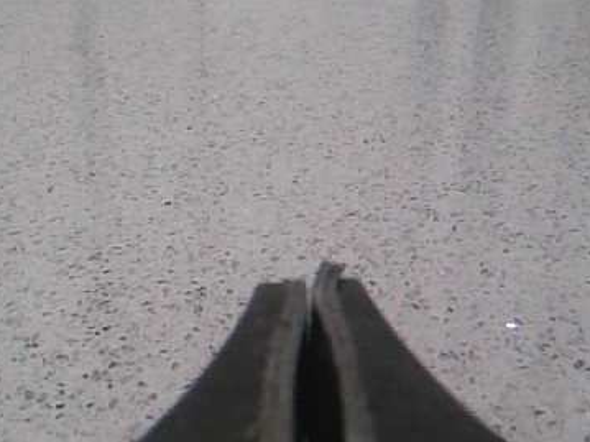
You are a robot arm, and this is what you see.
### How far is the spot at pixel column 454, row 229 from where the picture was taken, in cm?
27.2 centimetres

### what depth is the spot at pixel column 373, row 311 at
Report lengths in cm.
10.4 centimetres

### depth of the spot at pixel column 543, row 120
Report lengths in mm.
342 millimetres

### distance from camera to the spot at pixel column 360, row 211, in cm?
28.4 centimetres

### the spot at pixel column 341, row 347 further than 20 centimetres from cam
no

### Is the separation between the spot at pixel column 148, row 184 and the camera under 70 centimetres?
yes

